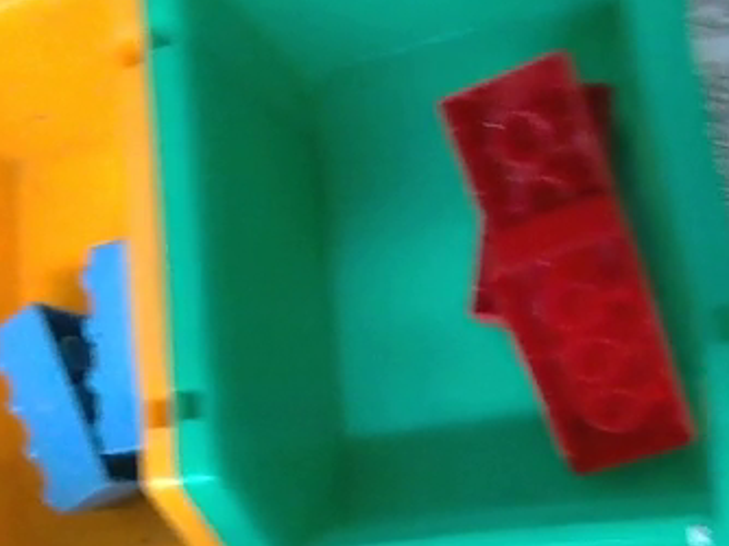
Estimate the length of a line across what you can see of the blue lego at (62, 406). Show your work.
Real size: about 6.5 cm
Opposite edges: (25, 309), (100, 505)
Apparent size = sqrt((100 - 25)^2 + (505 - 309)^2) = 210 px
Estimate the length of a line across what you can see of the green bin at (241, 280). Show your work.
Real size: about 11.9 cm
Opposite edges: (165, 249), (727, 207)
Apparent size = sqrt((727 - 165)^2 + (249 - 207)^2) = 564 px
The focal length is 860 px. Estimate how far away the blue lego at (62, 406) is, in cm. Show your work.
Distance = focal length * real size / apparent size = 860 * 6.5 / 210 = 26.6 cm
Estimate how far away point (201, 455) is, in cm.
18.4
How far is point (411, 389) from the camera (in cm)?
25.0
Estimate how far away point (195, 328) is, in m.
0.188
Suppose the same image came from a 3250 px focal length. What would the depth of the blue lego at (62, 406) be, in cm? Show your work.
Distance = focal length * real size / apparent size = 3250 * 6.5 / 210 = 100.6 cm
